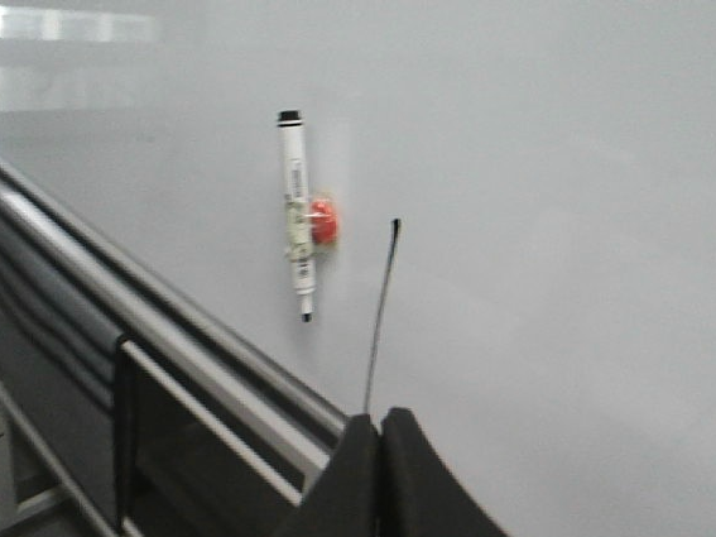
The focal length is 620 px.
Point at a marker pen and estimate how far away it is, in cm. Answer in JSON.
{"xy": [294, 164], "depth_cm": 38.6}
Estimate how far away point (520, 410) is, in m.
0.345
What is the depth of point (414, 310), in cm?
38.0
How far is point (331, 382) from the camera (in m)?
0.449
